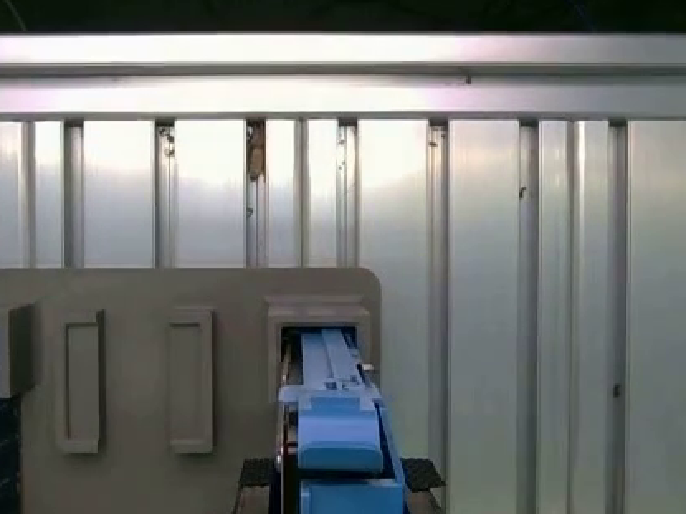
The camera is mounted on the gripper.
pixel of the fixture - (x=131, y=329)
